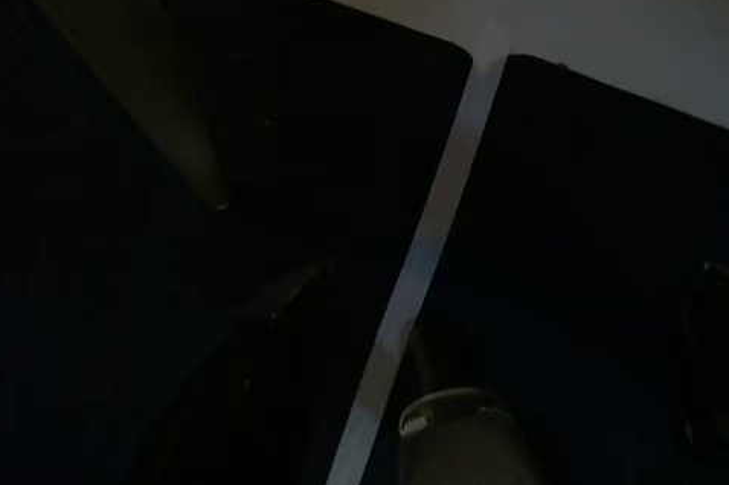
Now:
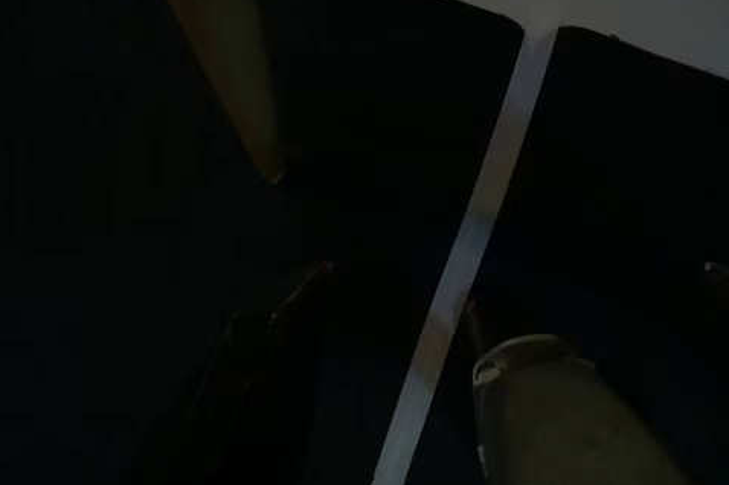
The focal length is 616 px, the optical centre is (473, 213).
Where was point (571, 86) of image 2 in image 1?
[519, 114]
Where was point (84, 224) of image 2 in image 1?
[18, 253]
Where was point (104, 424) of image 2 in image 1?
[36, 460]
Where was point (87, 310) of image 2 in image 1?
[20, 341]
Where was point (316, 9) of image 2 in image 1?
[262, 35]
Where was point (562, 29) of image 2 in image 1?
[510, 57]
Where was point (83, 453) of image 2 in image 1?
out of view
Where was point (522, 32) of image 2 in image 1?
[470, 60]
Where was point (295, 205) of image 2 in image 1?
[238, 233]
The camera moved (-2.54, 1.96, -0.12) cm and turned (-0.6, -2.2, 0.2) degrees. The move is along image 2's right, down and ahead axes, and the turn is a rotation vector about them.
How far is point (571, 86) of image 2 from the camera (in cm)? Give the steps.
Same point in image 1: (519, 114)
Lens distortion: small
Without the rotation = (519, 114) rotated by (0.6, 2.2, -0.2) degrees = (543, 107)
Disparity in x = 543 − 571 = -28 px
Pixels from centre = 543 − 473 = 70 px
Depth = (focal length × move right − pixels from centre × move ahead) ÷ disparity = (616 × (-2.54) − 70 × (-0.12)) ÷ (-28) = (-1564.64 − (-8.4)) ÷ (-28) = -1556.24 ÷ (-28) = 55.6 cm
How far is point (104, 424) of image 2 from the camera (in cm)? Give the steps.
Same point in image 1: (36, 460)
Lens distortion: small
Without the rotation = (36, 460) rotated by (0.6, 2.2, -0.2) degrees = (73, 448)
Disparity in x = 73 − 104 = -31 px
Pixels from centre = 73 − 473 = -400 px
Depth = (focal length × move right − pixels from centre × move ahead) ÷ disparity = (616 × (-2.54) − (-400) × (-0.12)) ÷ (-31) = (-1564.64 − 48) ÷ (-31) = -1612.64 ÷ (-31) = 52.0 cm
